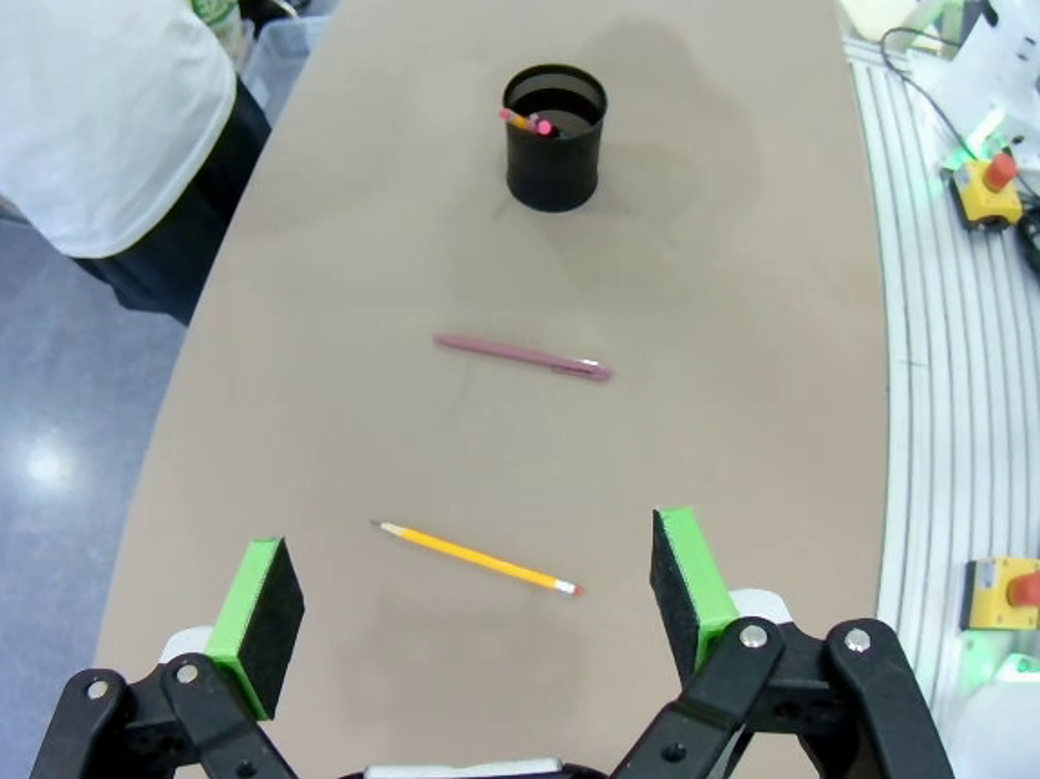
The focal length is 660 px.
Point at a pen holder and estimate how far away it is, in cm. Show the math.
Location: (552, 174)
Opposite edges: (507, 138), (599, 138)
Span in the image = 599 - 507 = 92 px
Physical span ≈ 7.2 cm
Distance = focal length · physical span / span in the image = 660 · 7.2 / 92 = 51.7 cm
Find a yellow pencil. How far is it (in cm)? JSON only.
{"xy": [407, 534], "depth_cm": 46.6}
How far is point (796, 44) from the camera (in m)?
0.620
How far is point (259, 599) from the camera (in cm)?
11.5
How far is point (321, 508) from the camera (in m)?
0.484
